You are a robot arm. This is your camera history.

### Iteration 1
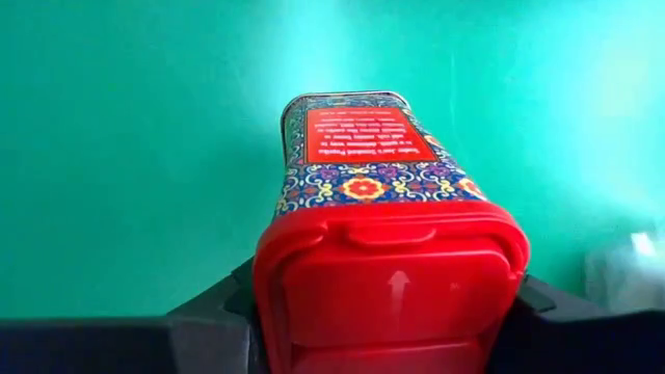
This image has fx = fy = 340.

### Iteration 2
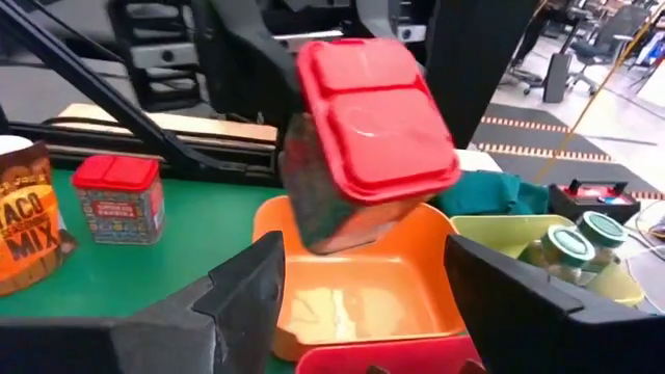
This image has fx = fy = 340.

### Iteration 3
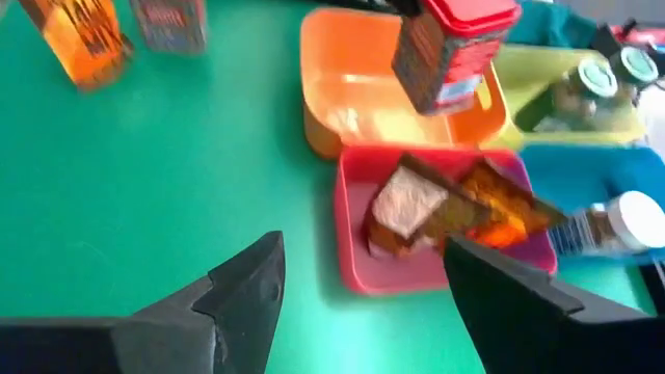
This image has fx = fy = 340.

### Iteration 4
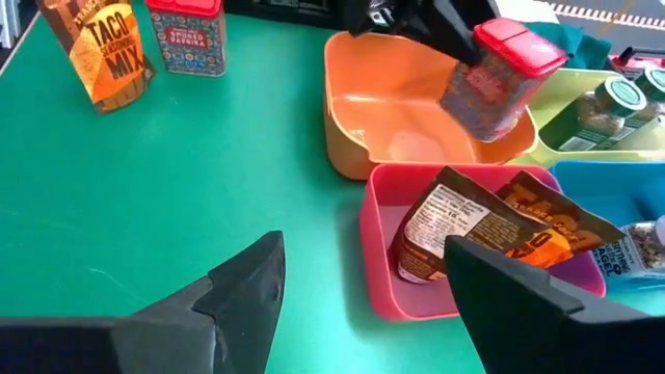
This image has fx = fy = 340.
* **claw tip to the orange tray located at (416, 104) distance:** 342 mm
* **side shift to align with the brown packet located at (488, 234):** right 97 mm
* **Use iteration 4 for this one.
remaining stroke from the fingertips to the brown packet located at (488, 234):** 120 mm
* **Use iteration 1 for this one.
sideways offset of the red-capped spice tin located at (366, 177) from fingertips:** left 5 mm
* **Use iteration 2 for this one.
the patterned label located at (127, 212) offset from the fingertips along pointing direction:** 200 mm
